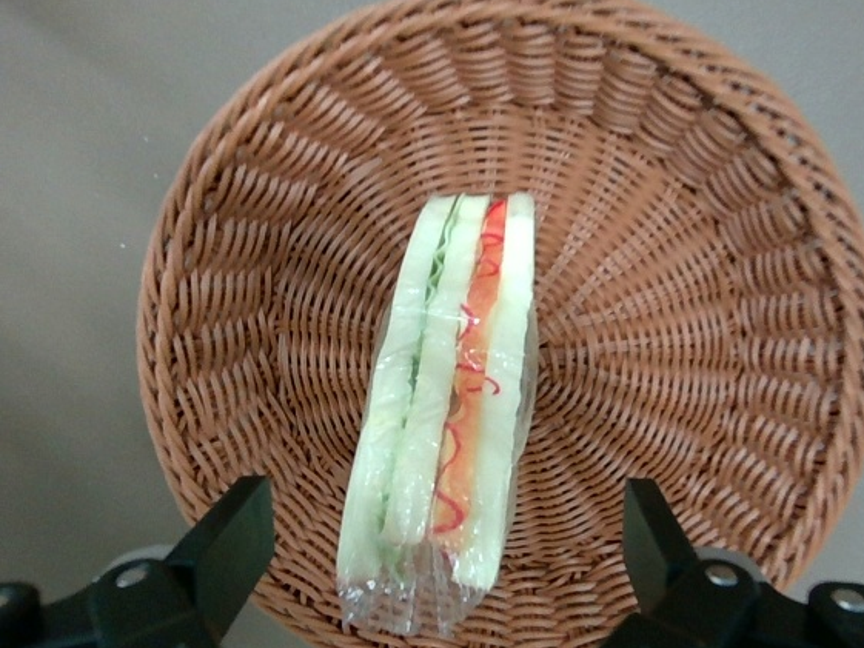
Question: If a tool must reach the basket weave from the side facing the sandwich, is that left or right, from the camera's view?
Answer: left

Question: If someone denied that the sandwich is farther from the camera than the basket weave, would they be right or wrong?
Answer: right

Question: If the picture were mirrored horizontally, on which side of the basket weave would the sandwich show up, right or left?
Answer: right

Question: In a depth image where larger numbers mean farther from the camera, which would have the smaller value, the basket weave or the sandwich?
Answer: the sandwich

